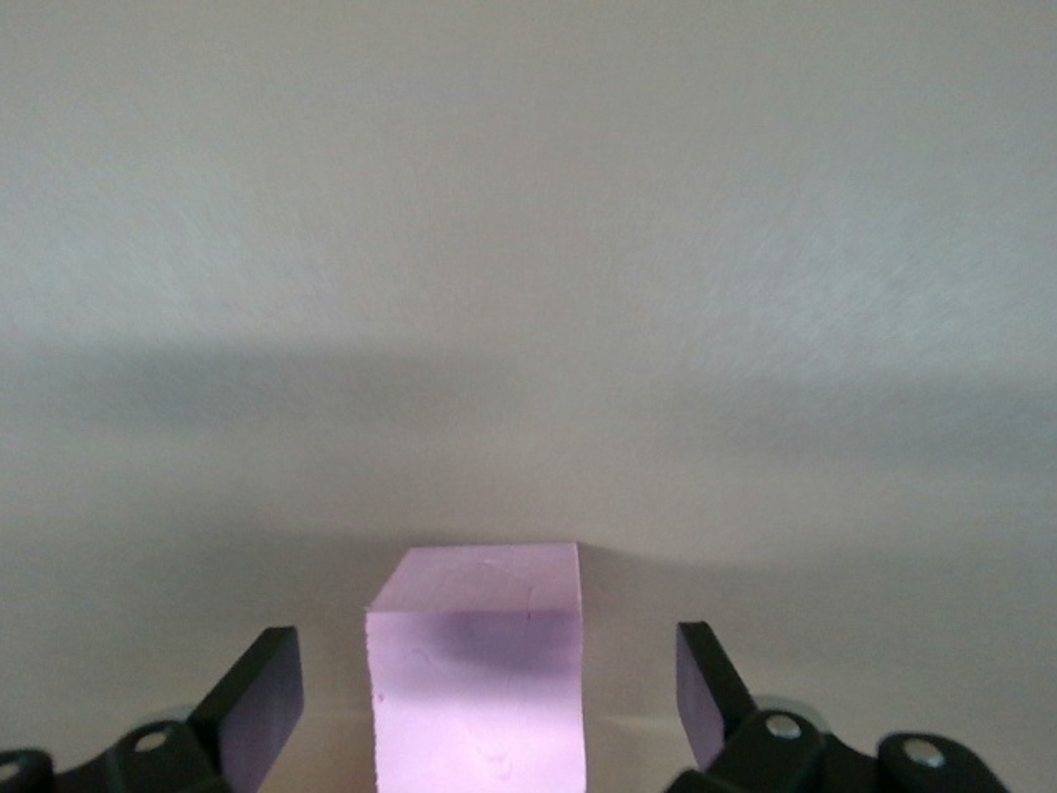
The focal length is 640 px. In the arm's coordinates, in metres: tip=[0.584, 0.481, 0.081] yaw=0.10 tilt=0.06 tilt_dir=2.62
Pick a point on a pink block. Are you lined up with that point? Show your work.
Pink block: pixel (481, 684)
Going straight down, the gripper lands at: (498, 600)
Error right in the image ≈ -0.005 m
Error up in the image ≈ -0.022 m
Image right, in the arm's axes = (cos(yaw), sin(yaw)) = (cos(0.10), sin(0.10)) = (0.995, 0.100)
Image up, in the arm's axes = (-sin(yaw), cos(yaw)) = (-0.100, 0.995)
Move = error right * image right + error up * image up = -0.005 * (0.995, 0.100) + (-0.022) * (-0.100, 0.995) = (-0.003, -0.022) m
Target = tip + move = (0.584, 0.481) + (-0.003, -0.022) = (0.581, 0.459) m
Length of the move = sqrt((-0.003)^2 + (-0.022)^2) = 0.022 m
Lined up (within 0.02 m)? 0.022 >= 0.02, so no
